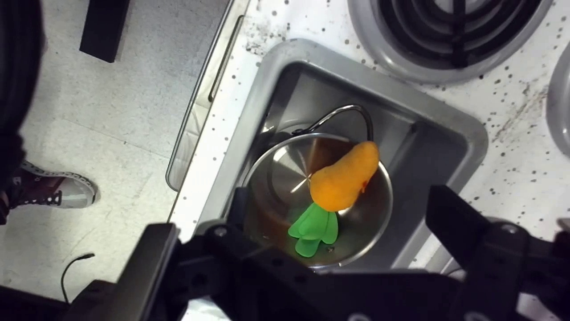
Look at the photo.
The spot at [280, 161]: less than 0.2 m from camera? True or false?
false

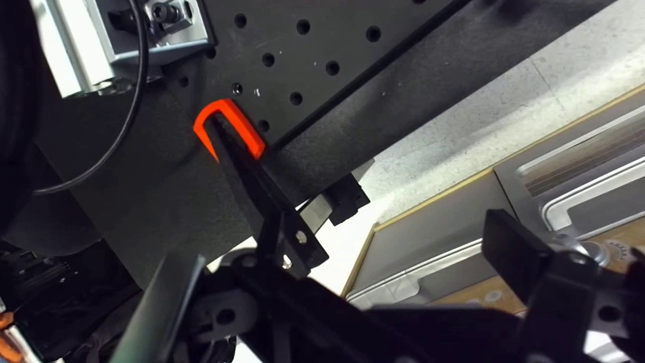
The spot at [473, 64]: less than 0.1 m from camera? True or false?
false

